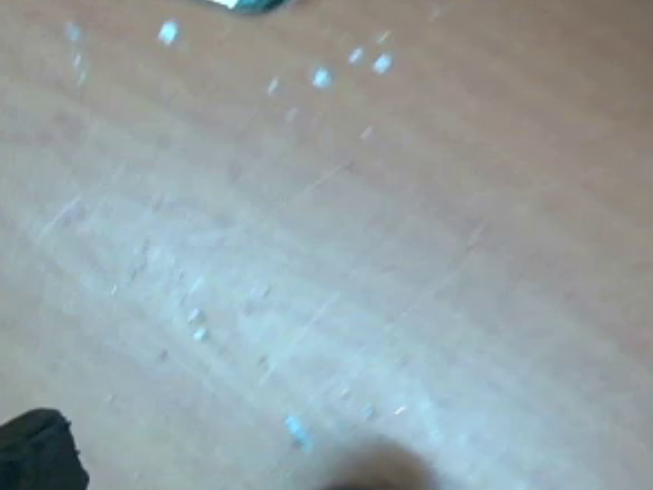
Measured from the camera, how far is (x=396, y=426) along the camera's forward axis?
220mm

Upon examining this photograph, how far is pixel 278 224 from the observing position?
8.69 inches

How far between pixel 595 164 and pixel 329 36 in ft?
0.228

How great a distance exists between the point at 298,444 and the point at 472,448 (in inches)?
1.76

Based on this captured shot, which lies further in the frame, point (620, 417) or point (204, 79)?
point (204, 79)

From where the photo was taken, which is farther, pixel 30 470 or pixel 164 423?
pixel 164 423

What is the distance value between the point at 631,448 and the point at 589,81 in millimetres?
86

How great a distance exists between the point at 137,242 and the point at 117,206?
0.035 feet

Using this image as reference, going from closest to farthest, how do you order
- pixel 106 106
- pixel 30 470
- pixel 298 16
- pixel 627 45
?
pixel 30 470, pixel 627 45, pixel 298 16, pixel 106 106

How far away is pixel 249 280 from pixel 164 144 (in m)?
0.041

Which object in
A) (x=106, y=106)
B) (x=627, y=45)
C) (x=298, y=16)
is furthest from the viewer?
(x=106, y=106)

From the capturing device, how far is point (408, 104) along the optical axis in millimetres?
204

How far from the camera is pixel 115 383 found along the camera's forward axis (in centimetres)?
24.4

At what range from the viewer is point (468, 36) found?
0.645 feet

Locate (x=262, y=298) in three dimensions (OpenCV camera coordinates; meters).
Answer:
(-0.015, 0.013, 0.226)

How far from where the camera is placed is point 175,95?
22.4 centimetres

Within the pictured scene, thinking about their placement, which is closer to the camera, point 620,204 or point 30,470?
point 30,470

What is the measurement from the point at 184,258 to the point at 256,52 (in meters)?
0.056

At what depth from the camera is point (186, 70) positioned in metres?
0.222

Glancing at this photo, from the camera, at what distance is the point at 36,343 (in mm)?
250

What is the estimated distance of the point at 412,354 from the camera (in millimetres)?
215

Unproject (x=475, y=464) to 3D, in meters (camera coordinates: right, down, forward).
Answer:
(0.036, 0.053, 0.215)

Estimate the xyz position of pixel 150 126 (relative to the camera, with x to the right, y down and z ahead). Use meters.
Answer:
(-0.044, -0.030, 0.228)
